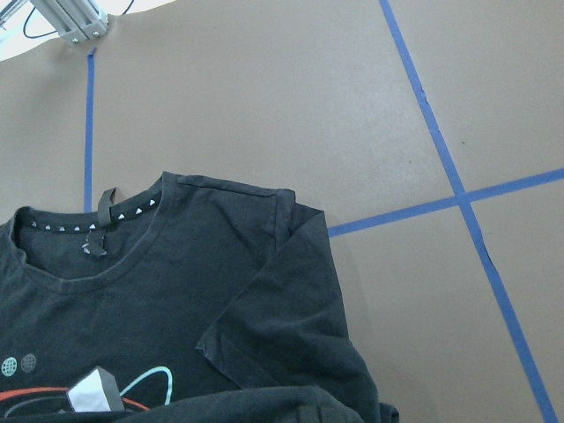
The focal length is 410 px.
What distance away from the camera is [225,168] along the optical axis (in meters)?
0.46

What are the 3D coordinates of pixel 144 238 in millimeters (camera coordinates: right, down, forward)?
(-151, 31, 442)

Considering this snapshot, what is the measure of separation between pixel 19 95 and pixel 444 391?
0.65 metres

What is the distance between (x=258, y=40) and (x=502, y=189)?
340 mm

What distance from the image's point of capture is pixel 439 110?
42.5 cm

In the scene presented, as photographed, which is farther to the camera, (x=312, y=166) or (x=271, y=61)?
(x=271, y=61)

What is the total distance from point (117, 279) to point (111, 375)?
0.09 meters

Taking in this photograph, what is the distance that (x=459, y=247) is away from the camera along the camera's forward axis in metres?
0.37

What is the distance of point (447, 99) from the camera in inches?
16.83

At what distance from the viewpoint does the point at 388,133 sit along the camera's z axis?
428mm

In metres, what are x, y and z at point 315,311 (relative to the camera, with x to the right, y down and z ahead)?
(0.028, 0.088, 0.353)

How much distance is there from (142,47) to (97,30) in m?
0.07

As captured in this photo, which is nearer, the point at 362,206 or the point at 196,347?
the point at 196,347

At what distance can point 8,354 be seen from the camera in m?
0.42

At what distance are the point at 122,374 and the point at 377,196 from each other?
11.82 inches

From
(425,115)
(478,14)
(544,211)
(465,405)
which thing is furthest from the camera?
(478,14)

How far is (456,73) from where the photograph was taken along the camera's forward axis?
1.434 feet

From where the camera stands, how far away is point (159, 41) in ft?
1.84

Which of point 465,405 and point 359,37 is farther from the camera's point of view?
point 359,37

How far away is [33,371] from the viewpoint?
0.41 metres

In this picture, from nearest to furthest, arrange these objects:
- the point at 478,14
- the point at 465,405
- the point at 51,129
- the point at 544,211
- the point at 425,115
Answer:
the point at 465,405, the point at 544,211, the point at 425,115, the point at 478,14, the point at 51,129

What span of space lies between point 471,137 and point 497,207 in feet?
0.26

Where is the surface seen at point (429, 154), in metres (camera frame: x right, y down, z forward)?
(0.147, -0.056, 0.408)
